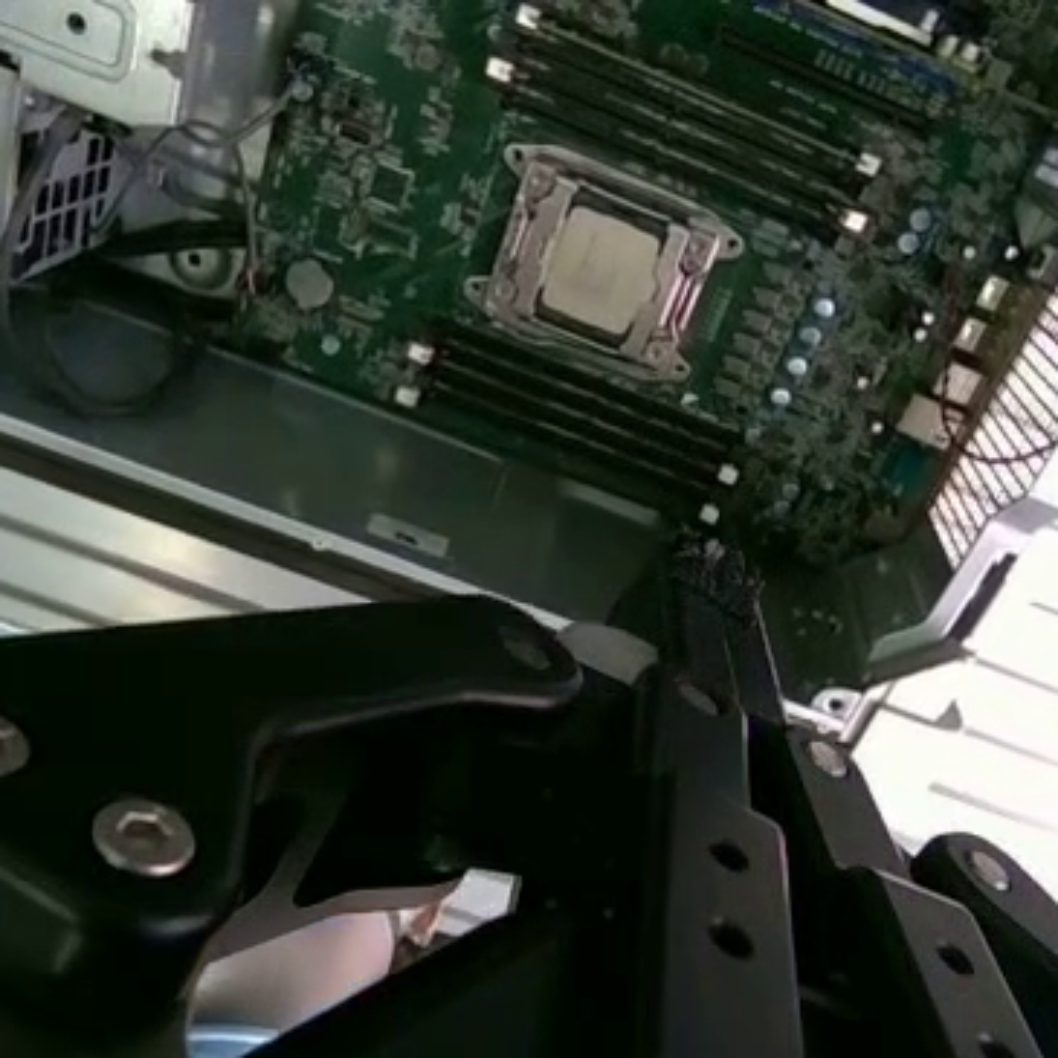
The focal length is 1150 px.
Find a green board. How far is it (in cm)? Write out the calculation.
Pixel: (865, 160)
Opposite edges: (289, 107), (1021, 300)
Size in pixels = √((1021 - 289)² + (300 - 107)²) = 757 px
True size ≈ 30.4 cm
Distance from the camera = focal length × true size / size in pixels = 1150 × 30.4 / 757 = 46.2 cm
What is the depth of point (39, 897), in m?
0.068
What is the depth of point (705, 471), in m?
0.518
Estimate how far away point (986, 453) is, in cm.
43.3
